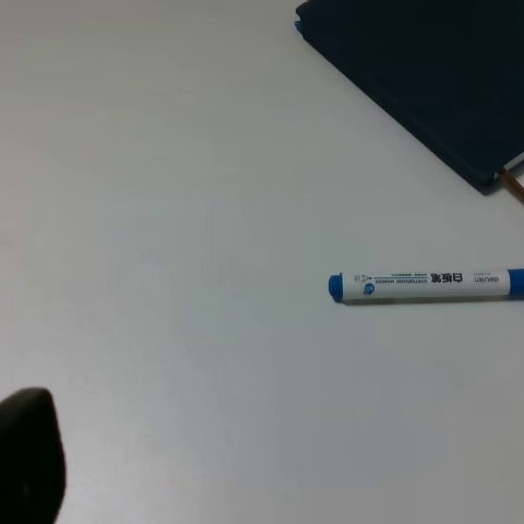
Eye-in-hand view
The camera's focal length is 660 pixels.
With 0.6 metres more along my pointing direction, would I still be short of the notebook @ (487, 81)?
=> No.
Which way and how far, horizontally and vertically, to line the fingers up with the notebook @ (487, 81) in meters? Answer in a sentence.
=> Slide 0.124 metres to the right and 0.011 metres up.
